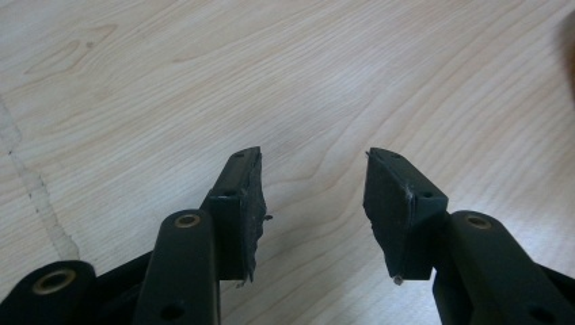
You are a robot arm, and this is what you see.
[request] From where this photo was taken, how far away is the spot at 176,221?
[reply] 7.3cm
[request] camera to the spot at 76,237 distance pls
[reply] 14.6cm
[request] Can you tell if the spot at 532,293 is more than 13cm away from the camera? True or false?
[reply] False
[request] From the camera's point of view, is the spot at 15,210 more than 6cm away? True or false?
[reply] True
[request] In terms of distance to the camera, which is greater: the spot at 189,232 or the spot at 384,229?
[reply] The spot at 384,229
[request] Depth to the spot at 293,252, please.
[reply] 14.2cm
